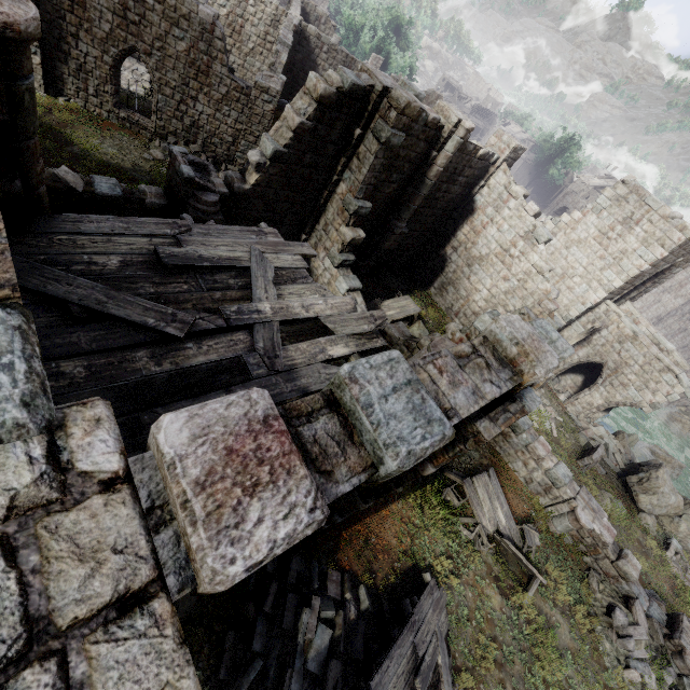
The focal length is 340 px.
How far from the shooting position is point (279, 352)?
464 cm

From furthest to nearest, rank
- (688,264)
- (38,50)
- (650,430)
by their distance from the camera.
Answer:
1. (650,430)
2. (688,264)
3. (38,50)

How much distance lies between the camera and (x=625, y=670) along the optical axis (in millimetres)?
10305

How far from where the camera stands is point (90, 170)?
14.1 m

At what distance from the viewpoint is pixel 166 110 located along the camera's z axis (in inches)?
685

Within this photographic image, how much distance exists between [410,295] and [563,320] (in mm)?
9156

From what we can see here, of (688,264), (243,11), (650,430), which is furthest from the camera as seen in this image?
(650,430)

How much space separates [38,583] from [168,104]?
71.9 ft

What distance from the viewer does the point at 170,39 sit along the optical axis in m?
15.4

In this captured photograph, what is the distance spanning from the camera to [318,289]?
19.8 feet

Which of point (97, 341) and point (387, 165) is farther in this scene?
point (387, 165)

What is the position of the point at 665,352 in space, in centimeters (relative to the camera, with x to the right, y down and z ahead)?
(1856, 41, 1997)

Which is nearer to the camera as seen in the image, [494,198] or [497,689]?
[497,689]

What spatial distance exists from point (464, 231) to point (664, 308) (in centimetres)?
3820

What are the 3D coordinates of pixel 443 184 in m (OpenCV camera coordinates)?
(4.73, -7.68, 16.55)

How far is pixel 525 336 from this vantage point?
388 centimetres

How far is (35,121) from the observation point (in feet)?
12.2

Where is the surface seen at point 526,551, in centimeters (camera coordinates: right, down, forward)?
(620, 705, 1178)

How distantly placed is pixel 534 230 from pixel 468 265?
141 inches

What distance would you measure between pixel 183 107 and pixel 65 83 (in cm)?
532

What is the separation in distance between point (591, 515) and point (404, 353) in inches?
355

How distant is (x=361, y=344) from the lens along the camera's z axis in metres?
5.59

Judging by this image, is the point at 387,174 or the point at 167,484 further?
the point at 387,174
